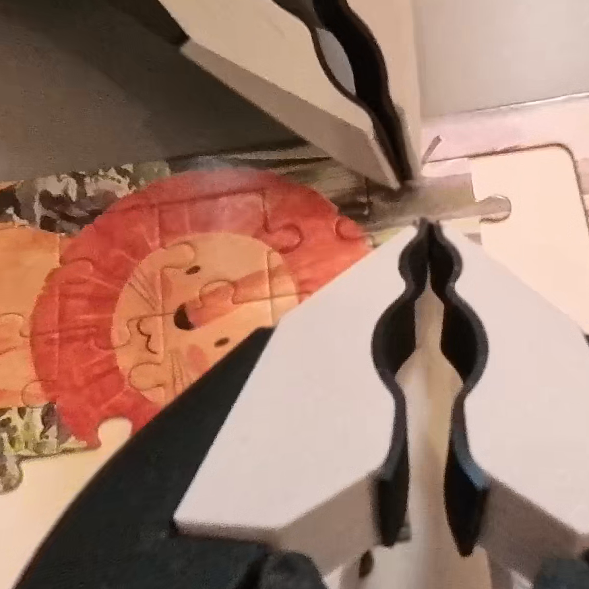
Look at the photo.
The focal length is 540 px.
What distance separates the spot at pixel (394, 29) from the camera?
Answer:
Around 13 cm.
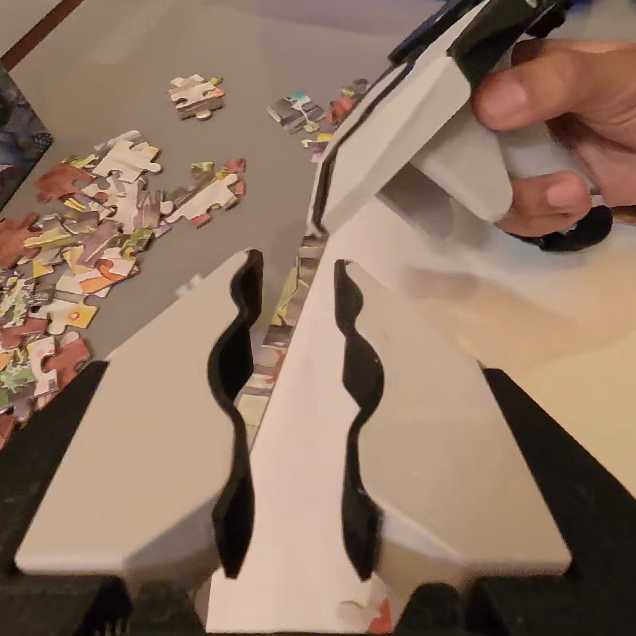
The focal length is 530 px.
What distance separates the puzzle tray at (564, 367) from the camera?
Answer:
Around 25 cm.
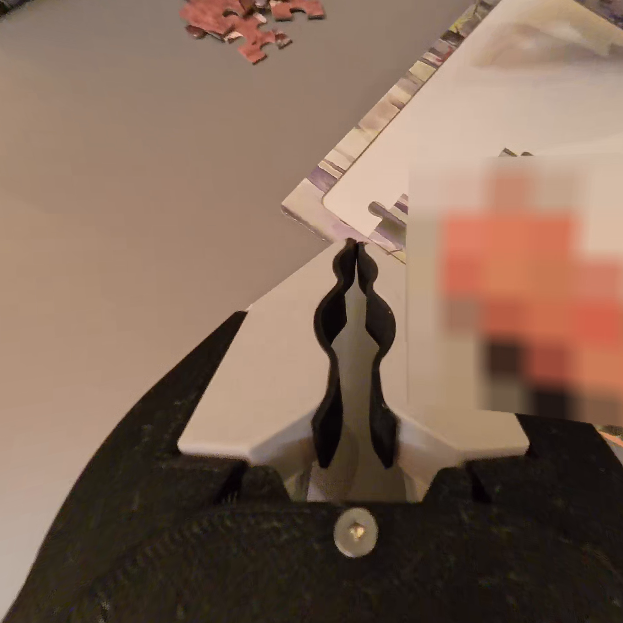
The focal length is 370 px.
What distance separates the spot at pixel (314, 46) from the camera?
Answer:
Around 21 cm.
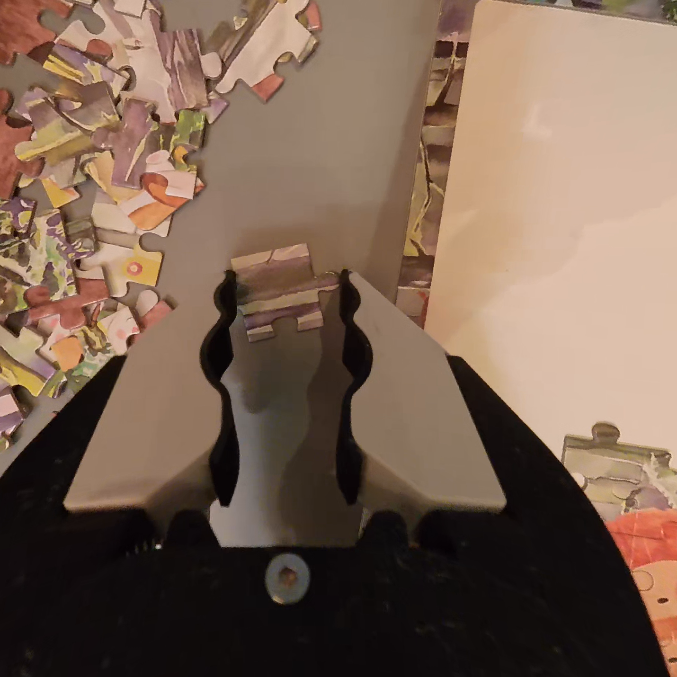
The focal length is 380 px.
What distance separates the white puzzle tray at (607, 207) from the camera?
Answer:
Around 16 cm.
